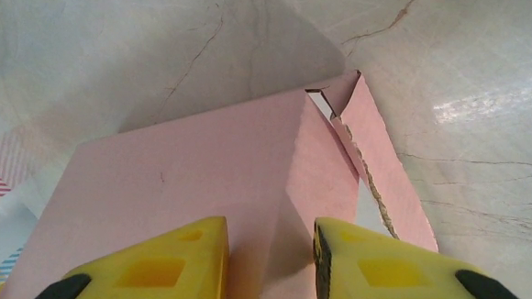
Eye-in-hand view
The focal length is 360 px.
Does the paper box at pixel (270, 164) lie closer than 1 centimeter to the tips of the claw? No.
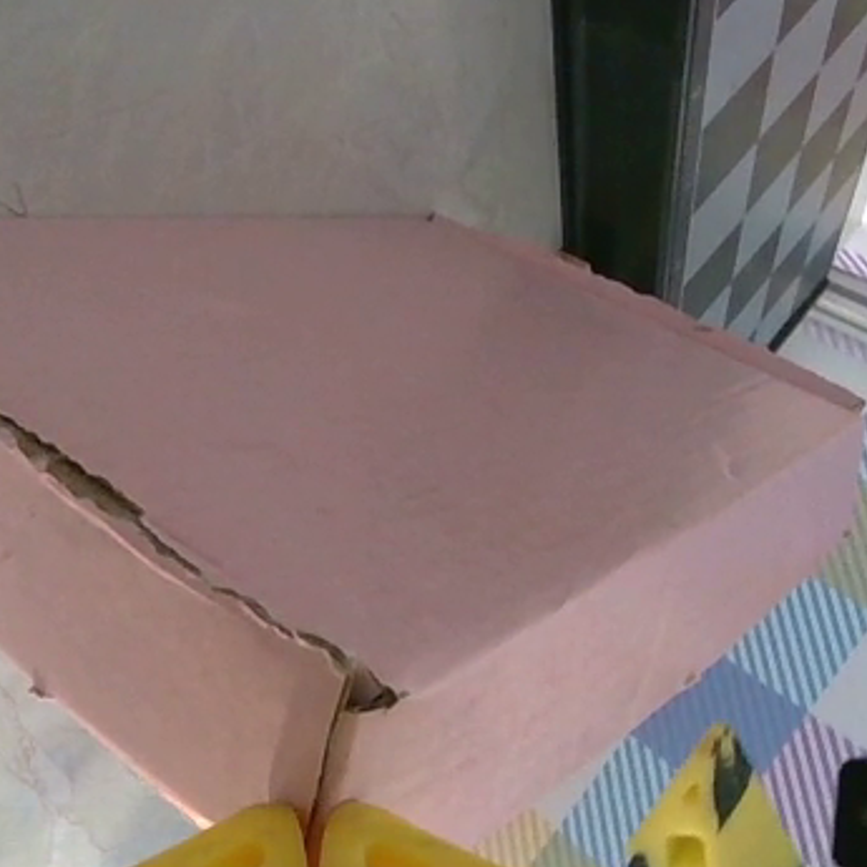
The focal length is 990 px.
Does the paper box at pixel (378, 511) lie closer than 2 centimeters to the tips of the claw? No.
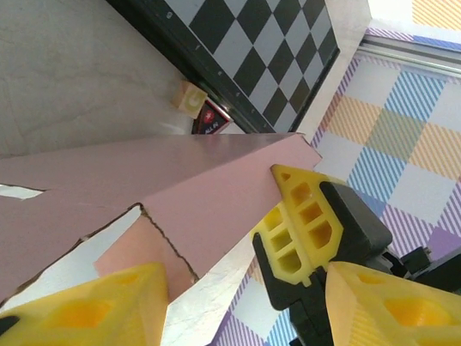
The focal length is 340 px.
Does the small wooden cube at pixel (189, 99) lie closer than 60 centimeters to the tips of the claw? Yes.
